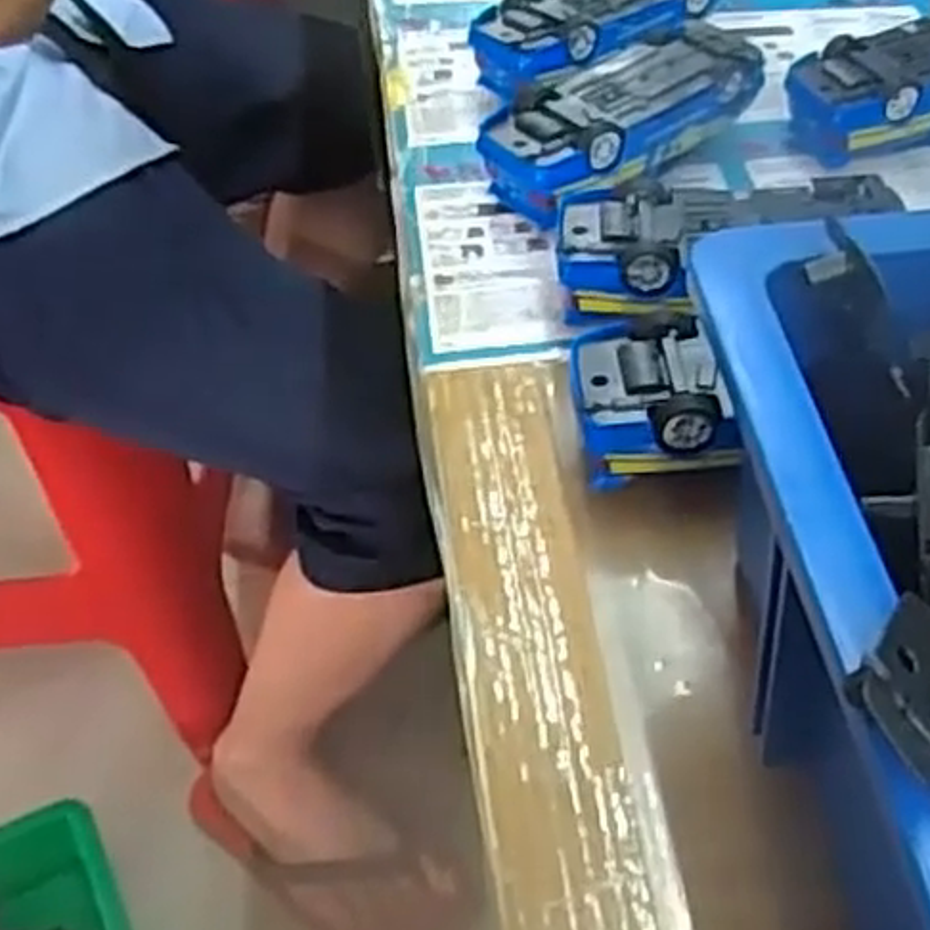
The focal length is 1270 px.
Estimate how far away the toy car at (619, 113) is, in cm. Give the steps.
Endpoints: (491, 189), (762, 53)
True size ≈ 13.0 cm
Size in pixels = √((762 − 491)² + (189 − 53)²) = 303 px
Distance from the camera = focal length × true size / size in pixels = 1270 × 13.0 / 303 = 54.5 cm
